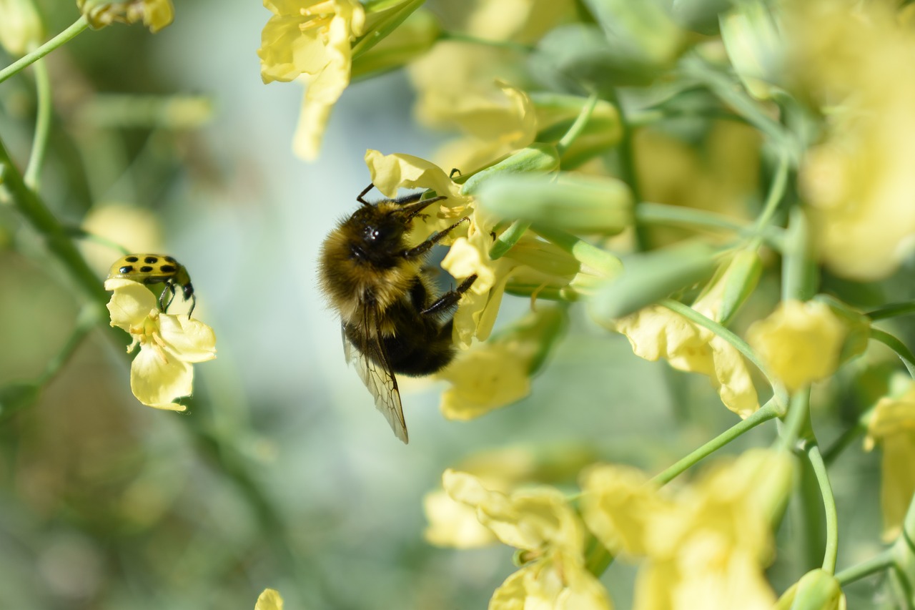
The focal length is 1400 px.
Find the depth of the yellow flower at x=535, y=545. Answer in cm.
It's 8.1 cm away.
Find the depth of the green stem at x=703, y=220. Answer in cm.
It's 9.1 cm away.
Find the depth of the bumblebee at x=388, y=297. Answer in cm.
It's 9.9 cm away.
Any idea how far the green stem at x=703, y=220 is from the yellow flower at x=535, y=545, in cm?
It's about 2.5 cm.
